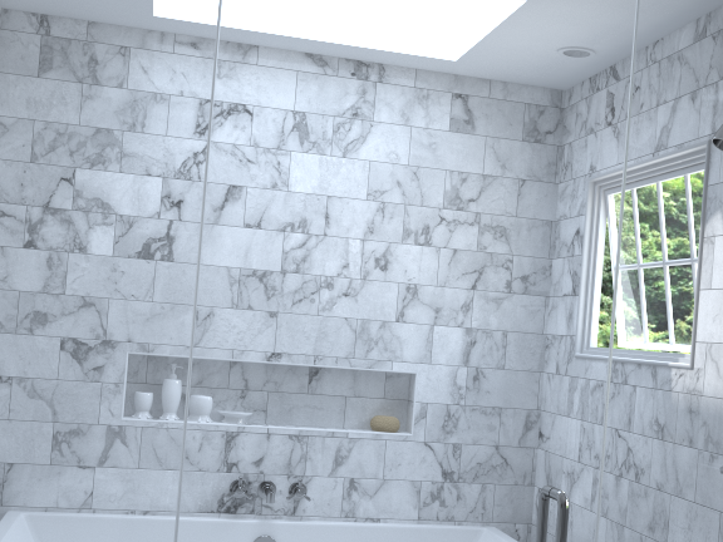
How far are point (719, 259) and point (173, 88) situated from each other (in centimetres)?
347

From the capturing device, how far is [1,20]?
23.6ft

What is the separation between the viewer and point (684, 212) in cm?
635

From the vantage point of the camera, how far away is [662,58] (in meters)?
6.86

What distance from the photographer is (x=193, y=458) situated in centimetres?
600

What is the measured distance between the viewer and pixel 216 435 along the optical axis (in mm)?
6062

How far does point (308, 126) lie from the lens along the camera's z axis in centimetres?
706

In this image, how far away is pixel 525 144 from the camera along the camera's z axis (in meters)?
7.25

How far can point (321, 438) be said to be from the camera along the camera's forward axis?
20.0ft

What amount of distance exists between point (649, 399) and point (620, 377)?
0.28 meters

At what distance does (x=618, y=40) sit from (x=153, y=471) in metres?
3.83

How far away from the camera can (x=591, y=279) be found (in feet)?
21.6

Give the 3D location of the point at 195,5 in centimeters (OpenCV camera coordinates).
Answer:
(-103, -165, 715)

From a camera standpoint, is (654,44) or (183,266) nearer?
(183,266)

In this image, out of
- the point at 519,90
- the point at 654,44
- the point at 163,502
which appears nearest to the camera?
the point at 163,502

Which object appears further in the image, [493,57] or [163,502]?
[493,57]

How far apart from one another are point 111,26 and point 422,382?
3004 mm

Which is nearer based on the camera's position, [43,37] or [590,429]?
[590,429]

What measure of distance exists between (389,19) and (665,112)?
1890 mm

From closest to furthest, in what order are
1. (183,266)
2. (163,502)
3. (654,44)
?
1. (163,502)
2. (183,266)
3. (654,44)

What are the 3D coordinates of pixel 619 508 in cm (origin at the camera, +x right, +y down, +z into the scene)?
(131, 121, 554)

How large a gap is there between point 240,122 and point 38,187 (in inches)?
49.1

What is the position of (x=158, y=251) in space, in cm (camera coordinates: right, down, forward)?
(-116, -11, 657)
